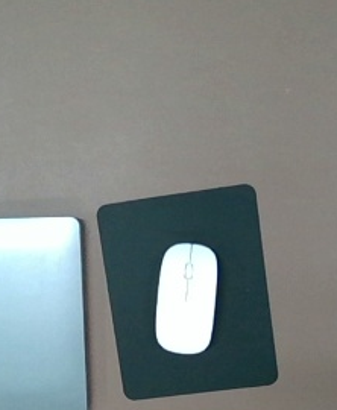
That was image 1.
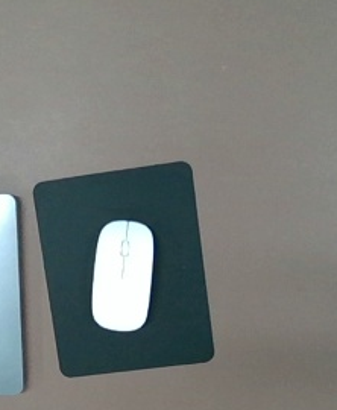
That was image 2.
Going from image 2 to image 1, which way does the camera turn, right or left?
left
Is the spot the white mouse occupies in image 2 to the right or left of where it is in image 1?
left
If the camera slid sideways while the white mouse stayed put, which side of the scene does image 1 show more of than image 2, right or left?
left
